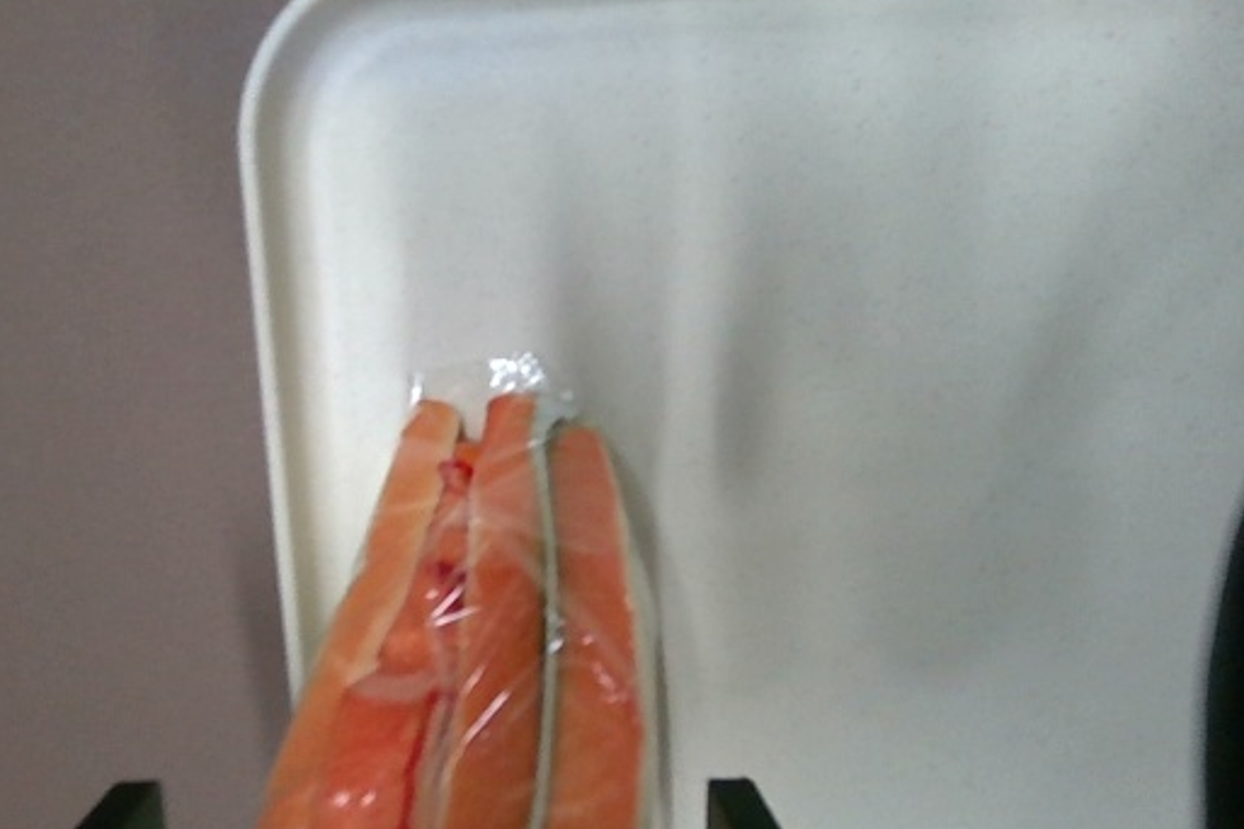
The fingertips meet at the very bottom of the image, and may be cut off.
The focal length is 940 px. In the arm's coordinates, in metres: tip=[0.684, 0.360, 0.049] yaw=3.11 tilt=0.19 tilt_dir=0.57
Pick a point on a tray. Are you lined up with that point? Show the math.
Tray: pixel (881, 372)
Spot straight below the gripper: (444, 789)
Offset right in the image ≈ 0.076 m
Offset up in the image ≈ 0.062 m
Image right, in the arm's axes = (cos(yaw), sin(yaw)) = (cos(3.11), sin(3.11)) = (-1.000, 0.032)
Image up, in the arm's axes = (-sin(yaw), cos(yaw)) = (-0.032, -1.000)
Move = offset right × image right + offset up × image up = 0.076 × (-1.000, 0.032) + 0.062 × (-0.032, -1.000) = (-0.078, -0.060) m
Target = tip + move = (0.684, 0.360) + (-0.078, -0.060) = (0.606, 0.300) m
Length of the move = √((-0.078)² + (-0.060)²) = 0.098 m
Lined up (within 0.02 m)? 0.098 ≥ 0.02, so no
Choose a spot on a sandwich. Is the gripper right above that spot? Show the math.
Sandwich: pixel (466, 762)
Spot straight below the gripper: (444, 789)
Offset right in the image ≈ 0.009 m
Offset up in the image ≈ 0.019 m
Image right, in the arm's axes = (cos(yaw), sin(yaw)) = (cos(3.11), sin(3.11)) = (-1.000, 0.032)
Image up, in the arm's axes = (-sin(yaw), cos(yaw)) = (-0.032, -1.000)
Move = offset right × image right + offset up × image up = 0.009 × (-1.000, 0.032) + 0.019 × (-0.032, -1.000) = (-0.010, -0.019) m
Target = tip + move = (0.684, 0.360) + (-0.010, -0.019) = (0.674, 0.341) m
Length of the move = √((-0.010)² + (-0.019)²) = 0.021 m
Lined up (within 0.02 m)? 0.021 ≥ 0.02, so no
